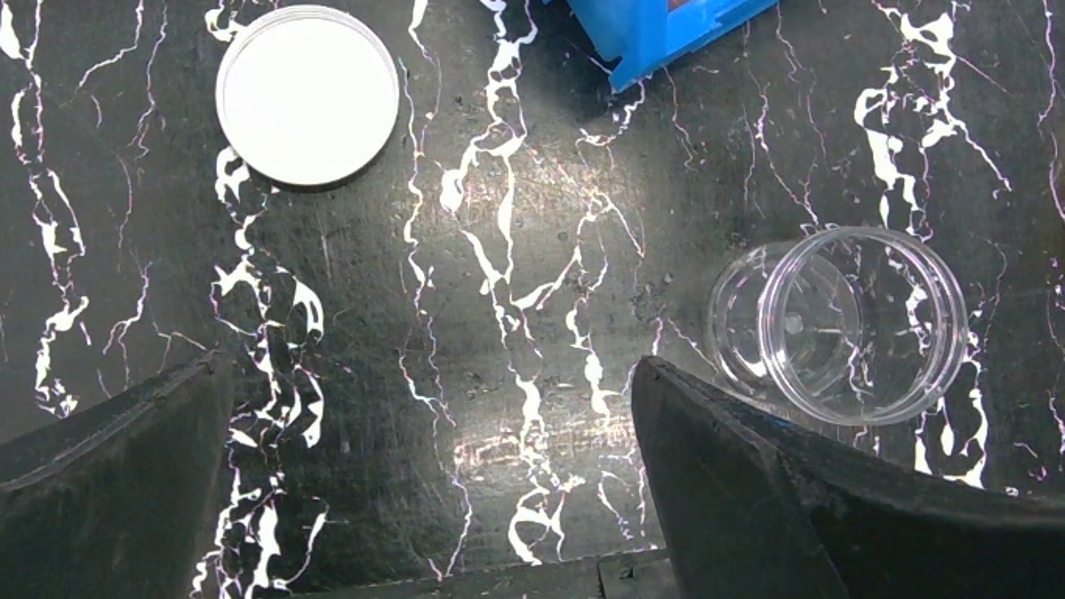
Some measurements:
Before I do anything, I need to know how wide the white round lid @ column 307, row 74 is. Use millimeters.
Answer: Looks like 86 mm.
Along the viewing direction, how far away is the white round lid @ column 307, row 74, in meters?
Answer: Maybe 0.322 m.
